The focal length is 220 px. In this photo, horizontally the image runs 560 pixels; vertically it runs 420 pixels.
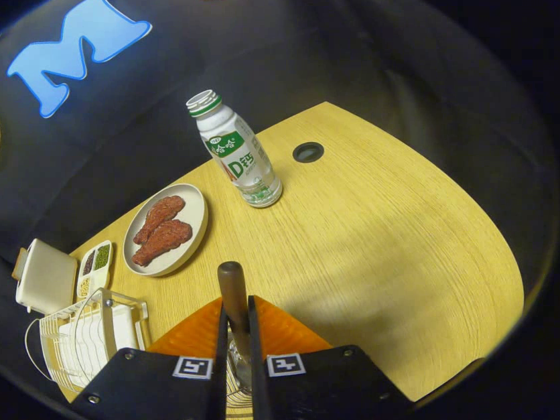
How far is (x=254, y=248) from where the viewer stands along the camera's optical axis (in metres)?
0.29

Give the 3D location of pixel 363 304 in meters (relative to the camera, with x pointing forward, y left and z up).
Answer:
(0.203, -0.094, -0.112)

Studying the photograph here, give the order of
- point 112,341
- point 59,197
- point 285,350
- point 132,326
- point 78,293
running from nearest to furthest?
point 285,350 < point 112,341 < point 132,326 < point 78,293 < point 59,197

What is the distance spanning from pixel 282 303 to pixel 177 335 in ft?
0.53

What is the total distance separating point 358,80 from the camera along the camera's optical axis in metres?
0.49

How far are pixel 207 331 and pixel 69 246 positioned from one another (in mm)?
786

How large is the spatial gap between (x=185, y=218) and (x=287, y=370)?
0.35m

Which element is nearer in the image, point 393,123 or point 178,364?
point 178,364

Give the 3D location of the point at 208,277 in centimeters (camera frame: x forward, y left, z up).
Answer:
(27.8, 9.5, -10.8)

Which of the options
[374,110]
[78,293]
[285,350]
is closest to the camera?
[285,350]

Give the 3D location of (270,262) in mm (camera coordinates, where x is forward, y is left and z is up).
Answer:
(268, 11, -76)

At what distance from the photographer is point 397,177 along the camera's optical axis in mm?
294

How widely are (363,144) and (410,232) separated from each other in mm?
207

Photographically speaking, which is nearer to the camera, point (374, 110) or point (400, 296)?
point (400, 296)

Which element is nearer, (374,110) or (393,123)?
(374,110)

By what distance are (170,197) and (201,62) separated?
0.35 m

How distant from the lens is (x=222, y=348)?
7.9 cm

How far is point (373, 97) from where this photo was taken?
0.54 m

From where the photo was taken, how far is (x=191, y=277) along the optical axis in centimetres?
28.5

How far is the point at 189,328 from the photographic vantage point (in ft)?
0.30

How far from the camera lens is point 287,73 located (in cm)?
42.6

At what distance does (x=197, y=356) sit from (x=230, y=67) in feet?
1.75

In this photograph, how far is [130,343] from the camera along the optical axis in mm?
211
